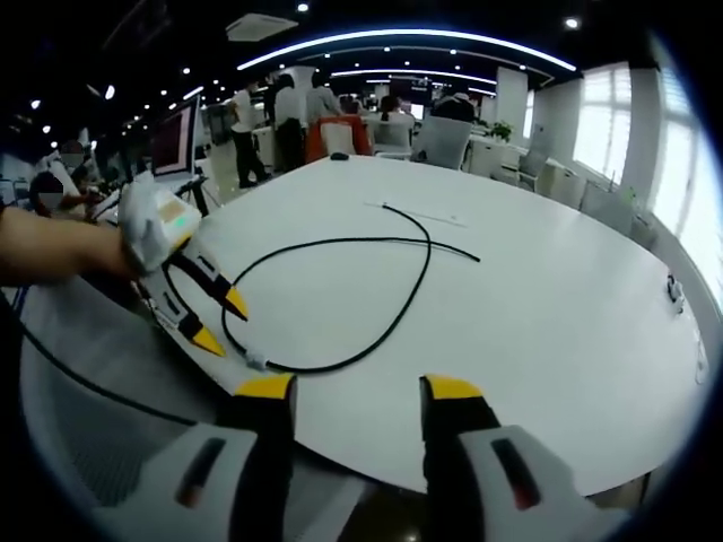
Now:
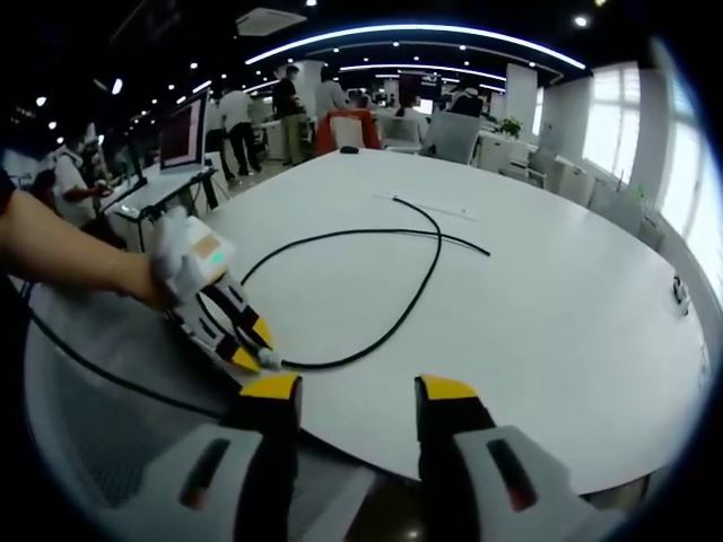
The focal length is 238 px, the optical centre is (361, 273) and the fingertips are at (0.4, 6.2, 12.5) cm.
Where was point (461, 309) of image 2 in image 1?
[452, 315]
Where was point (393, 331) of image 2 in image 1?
[385, 337]
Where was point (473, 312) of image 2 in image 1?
[465, 317]
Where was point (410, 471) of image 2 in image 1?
[405, 479]
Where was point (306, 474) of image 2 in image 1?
[298, 482]
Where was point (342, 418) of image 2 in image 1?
[335, 425]
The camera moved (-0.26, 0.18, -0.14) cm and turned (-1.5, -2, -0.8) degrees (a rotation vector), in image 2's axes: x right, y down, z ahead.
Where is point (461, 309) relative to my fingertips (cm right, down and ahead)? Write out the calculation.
In image 1: (452, 315)
Lens distortion: small
Corrected for the turn = (452, 315) rotated by (1.5, 2, 0.8) degrees = (461, 310)
Disparity in y = 310 − 309 = 1 px, too small to triangulate
Depth by eye ≈ 34.0 cm
Right of the camera ≈ 15.4 cm
Down from the camera ≈ 5.6 cm
Offset = (right, down, depth) − fingertips = (15.4, 5.6, 34.0) − (0.4, 6.2, 12.5) = (15.0, -0.6, 21.5) cm
If I closed now, would that point be between the fingertips? no
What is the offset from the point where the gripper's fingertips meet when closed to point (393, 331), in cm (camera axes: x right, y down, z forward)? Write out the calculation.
In image 1: (385, 337)
Lens distortion: small
Corrected for the turn = (385, 337) rotated by (1.5, 2, 0.8) degrees = (392, 331)
Disparity in x = 392 − 393 = -1 px, too small to triangulate
Depth by eye ≈ 31.2 cm
Right of the camera ≈ 4.4 cm
Down from the camera ≈ 7.8 cm
Offset = (right, down, depth) − fingertips = (4.4, 7.8, 31.2) − (0.4, 6.2, 12.5) = (4.0, 1.6, 18.7) cm
If I closed now, would that point be between the fingertips? no
